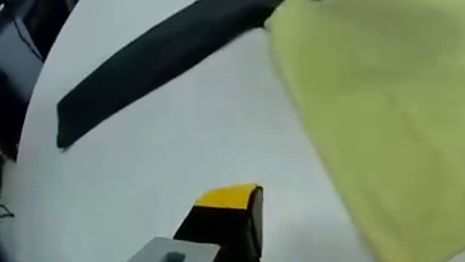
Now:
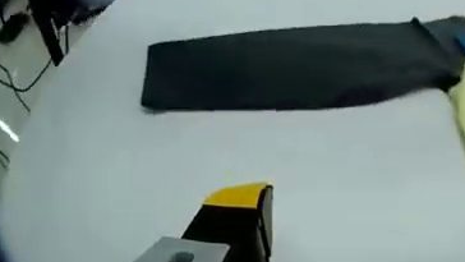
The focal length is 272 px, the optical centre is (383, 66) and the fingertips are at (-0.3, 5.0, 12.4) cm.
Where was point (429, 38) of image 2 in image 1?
out of view
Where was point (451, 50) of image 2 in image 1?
out of view
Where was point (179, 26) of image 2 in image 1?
[74, 76]
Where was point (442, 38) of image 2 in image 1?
out of view
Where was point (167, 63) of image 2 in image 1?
[68, 106]
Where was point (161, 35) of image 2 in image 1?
[64, 90]
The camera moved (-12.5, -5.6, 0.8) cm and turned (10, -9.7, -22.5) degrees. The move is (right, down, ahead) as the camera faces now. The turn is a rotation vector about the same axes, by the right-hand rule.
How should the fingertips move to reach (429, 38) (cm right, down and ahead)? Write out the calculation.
Match in image 1: out of view, so can't triangulate
Estimated depth ≈ 33.9 cm
Right of the camera ≈ 5.9 cm
Down from the camera ≈ -3.4 cm
From the fingertips = (right, down, depth) - fingertips = (5.9, -3.4, 33.9) - (-0.3, 5.0, 12.4) = (6.2, -8.4, 21.5) cm
Between the fingers? no
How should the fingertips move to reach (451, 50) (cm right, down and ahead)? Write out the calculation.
Match in image 1: out of view, so can't triangulate
Estimated depth ≈ 33.2 cm
Right of the camera ≈ 8.5 cm
Down from the camera ≈ -2.0 cm
From the fingertips = (right, down, depth) - fingertips = (8.5, -2.0, 33.2) - (-0.3, 5.0, 12.4) = (8.8, -7.0, 20.8) cm
Between the fingers? no
